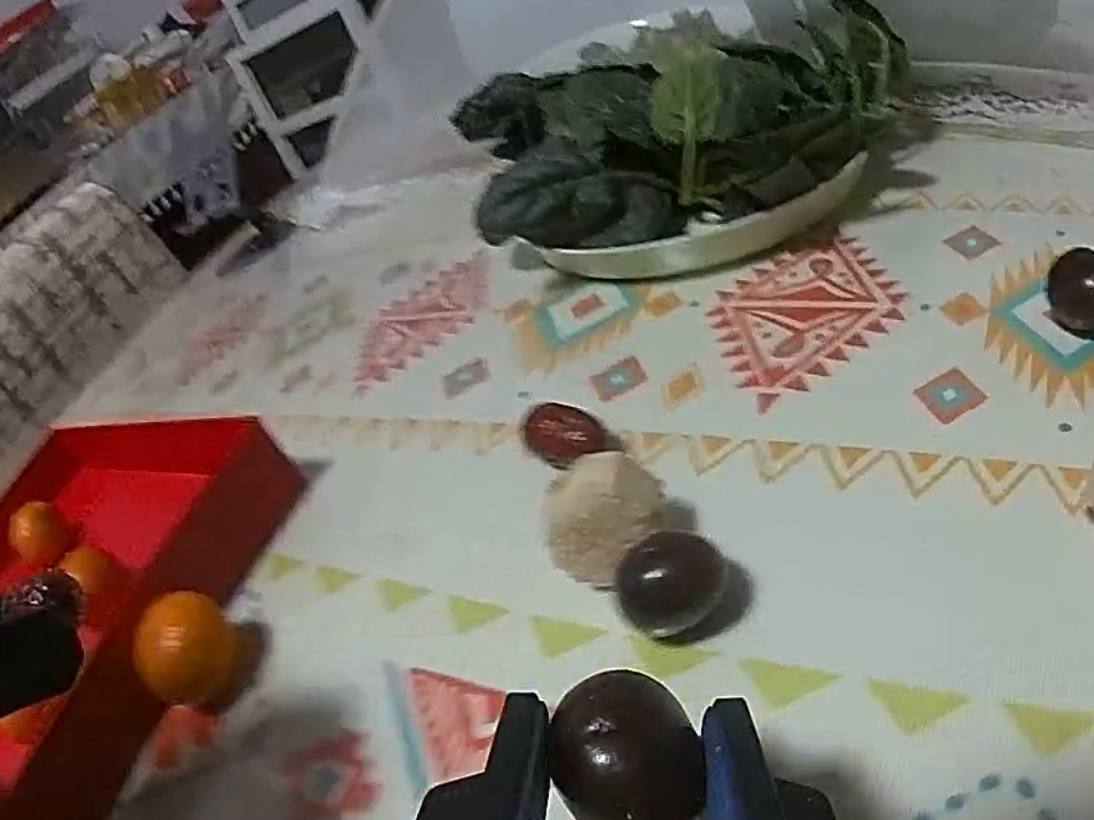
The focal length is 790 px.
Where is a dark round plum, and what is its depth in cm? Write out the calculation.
Location: (625, 749)
Edge pixels: (564, 801), (688, 723)
Apparent size = √((688 - 564)² + (801 - 723)²) = 146 px
Actual size ≈ 2.2 cm
Distance from the camera = focal length · actual size / apparent size = 790 · 2.2 / 146 = 11.9 cm
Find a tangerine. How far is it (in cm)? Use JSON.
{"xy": [183, 645], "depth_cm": 21.4}
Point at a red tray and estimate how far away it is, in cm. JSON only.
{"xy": [69, 772], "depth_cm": 20.1}
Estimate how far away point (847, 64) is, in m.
0.282
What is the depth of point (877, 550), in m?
0.189
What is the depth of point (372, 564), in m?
0.249
